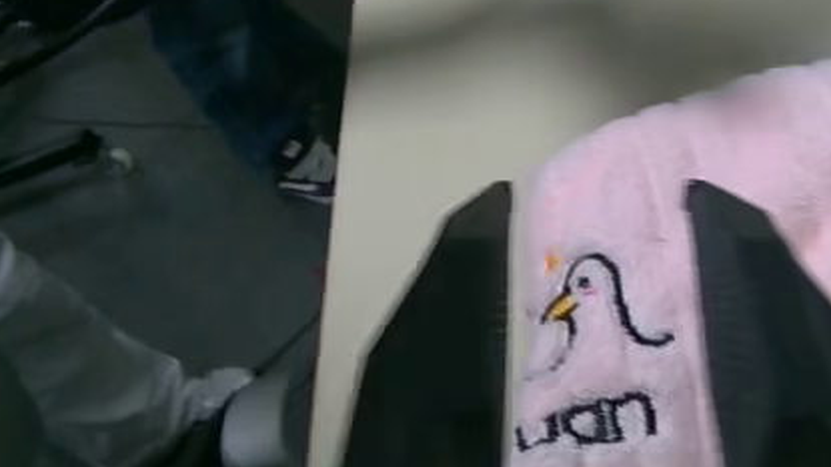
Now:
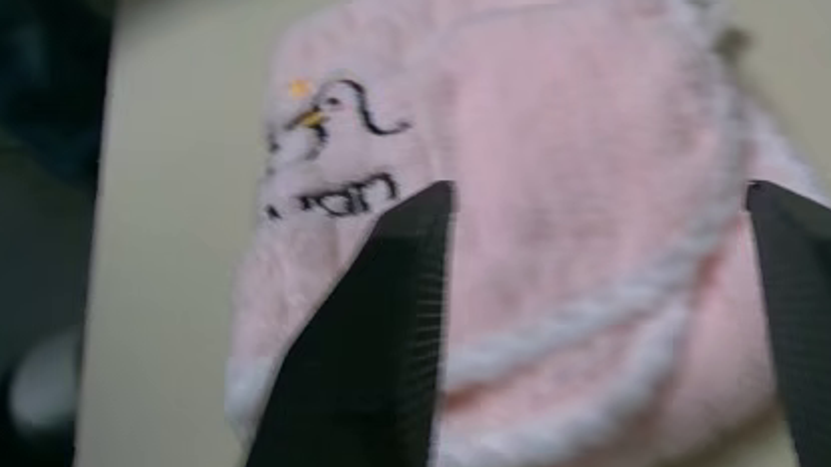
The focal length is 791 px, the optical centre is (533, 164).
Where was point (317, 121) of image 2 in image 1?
[567, 309]
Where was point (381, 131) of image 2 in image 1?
[641, 337]
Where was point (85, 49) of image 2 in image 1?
[282, 49]
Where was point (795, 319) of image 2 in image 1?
on the gripper
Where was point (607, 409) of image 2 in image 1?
out of view
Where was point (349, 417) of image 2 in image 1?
on the gripper
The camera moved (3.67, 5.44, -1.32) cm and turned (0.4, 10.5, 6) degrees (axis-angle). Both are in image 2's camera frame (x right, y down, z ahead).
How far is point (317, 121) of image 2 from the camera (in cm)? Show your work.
In image 1: (567, 309)
Lens distortion: small
With the camera's turn undone = (567, 309) rotated by (-0.4, -10.5, -6) degrees = (437, 319)
Parallax in y = 319 - 121 = 198 px
Pixels from centre = 319 - 164 = 155 px
Depth = (focal length * move down - pixels from centre * move ahead) / parallax = (791 * 5.44 - 155 * (-1.32)) / 198 = (4303.04 - (-204.6)) / 198 = 4507.64 / 198 = 22.8 cm
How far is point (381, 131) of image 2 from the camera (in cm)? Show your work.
In image 1: (641, 337)
Lens distortion: small
With the camera's turn undone = (641, 337) rotated by (-0.4, -10.5, -6) degrees = (513, 336)
Parallax in y = 336 - 131 = 205 px
Pixels from centre = 336 - 164 = 172 px
Depth = (focal length * move down - pixels from centre * move ahead) / parallax = (791 * 5.44 - 172 * (-1.32)) / 205 = (4303.04 - (-227.04)) / 205 = 4530.08 / 205 = 22.1 cm
